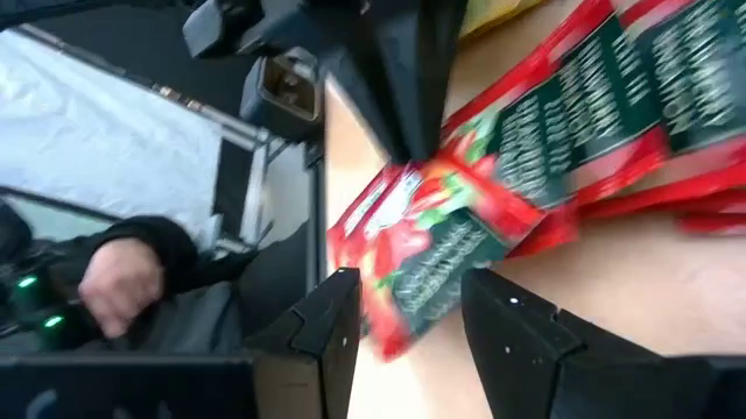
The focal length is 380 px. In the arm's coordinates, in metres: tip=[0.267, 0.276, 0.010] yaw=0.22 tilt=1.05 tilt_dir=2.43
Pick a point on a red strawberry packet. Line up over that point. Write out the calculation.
Red strawberry packet: at (688, 33)
Spot straight below the gripper: (434, 282)
Gap right in the picture: about 0.074 m
Gap up in the picture: about 0.052 m
Picture right, in the arm's axes = (cos(yaw), sin(yaw)) = (cos(0.22), sin(0.22)) = (0.976, 0.218)
Picture up, in the arm's axes = (-sin(yaw), cos(yaw)) = (-0.218, 0.976)
Move = gap right * picture right + gap up * picture up = 0.074 * (0.976, 0.218) + 0.052 * (-0.218, 0.976) = (0.061, 0.067) m
Goal = tip + move = (0.267, 0.276) + (0.061, 0.067) = (0.328, 0.343) m
Distance to move = sqrt(0.061^2 + 0.067^2) = 0.091 m
Lined up to begin with (within 0.02 m)? 0.091 >= 0.02, so no
